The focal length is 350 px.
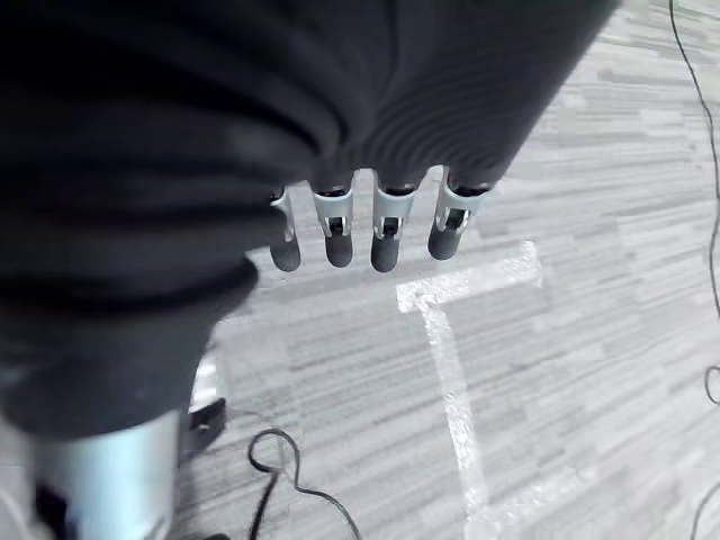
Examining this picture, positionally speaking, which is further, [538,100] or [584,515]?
[584,515]

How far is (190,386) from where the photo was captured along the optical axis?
0.109 m

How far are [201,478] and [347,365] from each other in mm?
266

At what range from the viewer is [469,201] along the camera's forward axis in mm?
125

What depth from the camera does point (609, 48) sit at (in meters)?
0.910

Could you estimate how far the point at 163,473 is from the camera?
0.113m

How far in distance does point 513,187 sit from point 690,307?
660 mm

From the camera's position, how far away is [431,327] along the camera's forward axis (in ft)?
2.185

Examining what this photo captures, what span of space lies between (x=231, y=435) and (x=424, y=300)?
1.313ft

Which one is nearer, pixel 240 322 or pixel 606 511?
pixel 240 322

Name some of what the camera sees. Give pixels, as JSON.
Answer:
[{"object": "grey floor", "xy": [564, 282]}]

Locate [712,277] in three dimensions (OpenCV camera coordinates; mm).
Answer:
(1062, -25, 1005)

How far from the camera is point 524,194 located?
30.57 inches

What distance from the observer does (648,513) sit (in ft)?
2.757

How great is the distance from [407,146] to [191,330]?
0.211 ft

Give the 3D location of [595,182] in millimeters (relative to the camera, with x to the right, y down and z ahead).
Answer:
(607, -248, 853)

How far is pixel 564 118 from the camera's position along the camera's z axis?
0.834 m

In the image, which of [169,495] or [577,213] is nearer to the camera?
[169,495]
